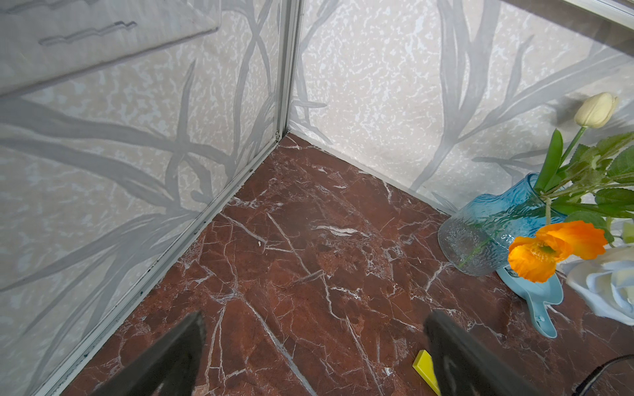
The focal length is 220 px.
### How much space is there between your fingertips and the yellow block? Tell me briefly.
363 millimeters, roughly.

